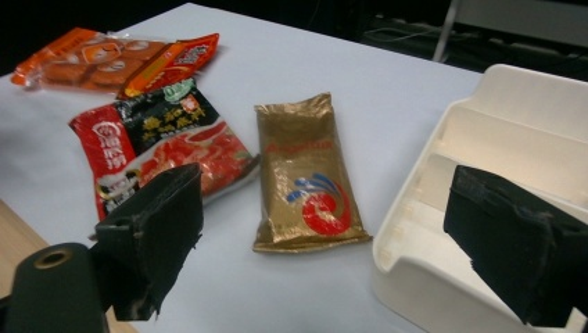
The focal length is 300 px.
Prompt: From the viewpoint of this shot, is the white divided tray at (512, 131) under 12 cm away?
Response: no

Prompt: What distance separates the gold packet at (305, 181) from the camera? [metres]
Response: approx. 0.267 m

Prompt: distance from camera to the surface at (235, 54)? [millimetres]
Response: approx. 499 mm

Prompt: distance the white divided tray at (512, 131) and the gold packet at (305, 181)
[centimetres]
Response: approx. 18.8 cm

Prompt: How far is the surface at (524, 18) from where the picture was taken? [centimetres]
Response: approx. 135.4 cm

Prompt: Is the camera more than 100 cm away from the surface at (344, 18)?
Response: yes

